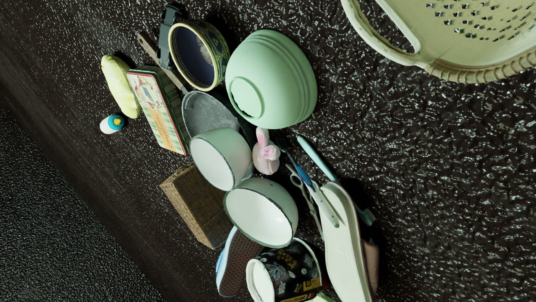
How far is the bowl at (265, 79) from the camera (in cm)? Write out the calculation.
Opposite edges: (271, 29), (271, 129)
Real size across the view: about 14.5 cm
Size in the image = 129 - 29 = 100 px
Focal length: about 380 px
Distance = focal length * real size / size in the image = 380 * 14.5 / 100 = 55.1 cm
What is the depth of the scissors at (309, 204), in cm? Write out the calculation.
Opposite edges: (285, 164), (323, 235)
Real size across the view: about 14.9 cm
Size in the image = sqrt((323 - 285)^2 + (235 - 164)^2) = 81 px
Distance = focal length * real size / size in the image = 380 * 14.9 / 81 = 69.9 cm
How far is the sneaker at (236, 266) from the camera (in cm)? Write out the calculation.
Opposite edges: (250, 239), (219, 294)
Real size across the view: about 14.4 cm
Size in the image = sqrt((250 - 219)^2 + (294 - 239)^2) = 63 px
Distance = focal length * real size / size in the image = 380 * 14.4 / 63 = 86.9 cm
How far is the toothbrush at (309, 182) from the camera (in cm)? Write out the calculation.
Opposite edges: (276, 137), (338, 226)
Real size across the view: about 17.5 cm
Size in the image = sqrt((338 - 276)^2 + (226 - 137)^2) = 108 px
Distance = focal length * real size / size in the image = 380 * 17.5 / 108 = 61.6 cm
